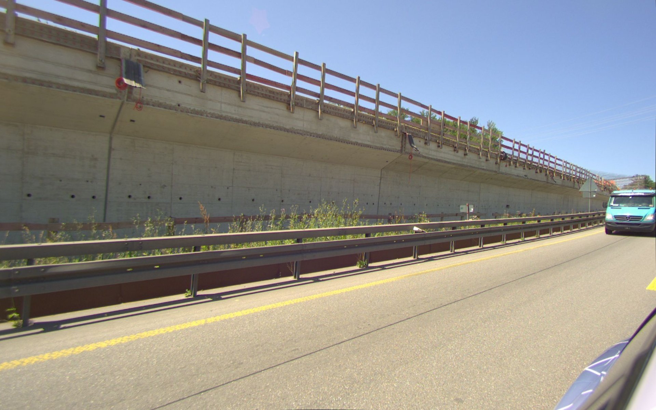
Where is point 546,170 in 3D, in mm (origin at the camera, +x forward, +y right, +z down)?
(26114, 17155, -2281)

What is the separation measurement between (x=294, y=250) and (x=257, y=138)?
4.86m

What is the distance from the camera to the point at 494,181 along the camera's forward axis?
72.8ft

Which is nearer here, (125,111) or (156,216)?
(125,111)

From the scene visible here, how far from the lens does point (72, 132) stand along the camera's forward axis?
761cm

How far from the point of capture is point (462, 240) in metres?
12.4

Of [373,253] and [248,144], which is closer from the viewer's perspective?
[373,253]

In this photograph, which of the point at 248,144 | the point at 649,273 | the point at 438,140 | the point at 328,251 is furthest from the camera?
the point at 438,140

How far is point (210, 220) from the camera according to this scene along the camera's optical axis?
8219 millimetres

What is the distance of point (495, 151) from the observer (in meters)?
20.0

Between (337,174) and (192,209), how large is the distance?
5.66 m

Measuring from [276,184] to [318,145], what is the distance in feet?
6.27

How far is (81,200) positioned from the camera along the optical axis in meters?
7.77

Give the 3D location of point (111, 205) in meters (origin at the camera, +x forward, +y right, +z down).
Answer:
(8.16, -5.11, 0.11)

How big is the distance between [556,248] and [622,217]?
8.84m

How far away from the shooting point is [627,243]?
13.1 meters

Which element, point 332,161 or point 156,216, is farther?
point 332,161

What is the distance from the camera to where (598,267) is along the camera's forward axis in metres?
8.15

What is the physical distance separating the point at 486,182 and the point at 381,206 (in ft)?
34.7

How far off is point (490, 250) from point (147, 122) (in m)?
10.4

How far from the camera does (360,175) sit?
45.5 feet

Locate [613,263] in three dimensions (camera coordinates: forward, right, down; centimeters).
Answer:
(857, 731, 151)

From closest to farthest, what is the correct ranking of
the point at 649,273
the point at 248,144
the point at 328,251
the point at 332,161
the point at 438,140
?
the point at 328,251
the point at 649,273
the point at 248,144
the point at 332,161
the point at 438,140
